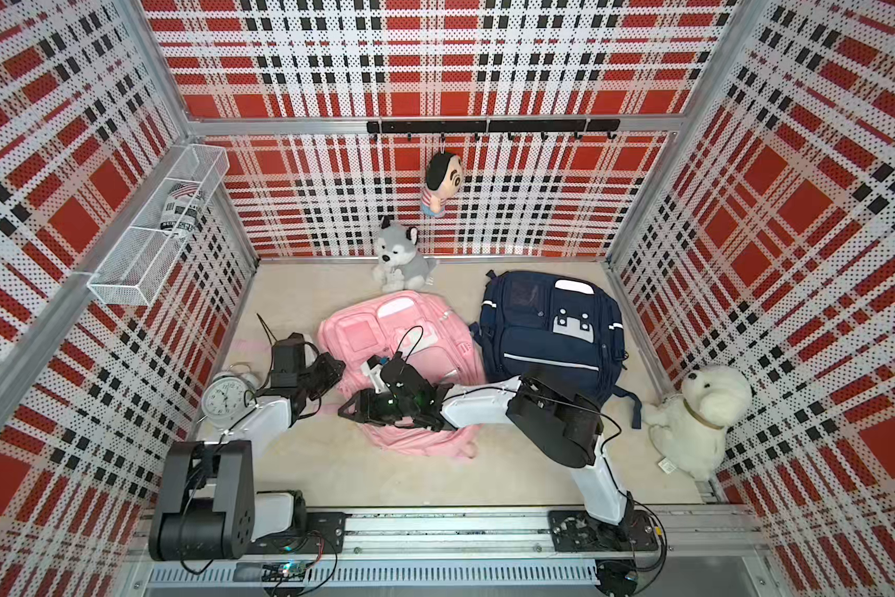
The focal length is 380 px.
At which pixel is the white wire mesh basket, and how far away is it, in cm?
(134, 272), 69.5 cm
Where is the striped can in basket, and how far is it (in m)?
(181, 211), 0.746 m
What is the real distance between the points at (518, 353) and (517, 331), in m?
0.074
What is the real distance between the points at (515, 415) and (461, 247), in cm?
83.3
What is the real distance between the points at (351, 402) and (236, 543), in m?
0.404
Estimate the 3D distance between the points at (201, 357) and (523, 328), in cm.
85.1
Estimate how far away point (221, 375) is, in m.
0.925
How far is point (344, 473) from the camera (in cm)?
83.5
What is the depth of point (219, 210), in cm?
107.7
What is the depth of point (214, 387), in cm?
90.9
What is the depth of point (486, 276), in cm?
119.4
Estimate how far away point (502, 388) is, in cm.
57.5
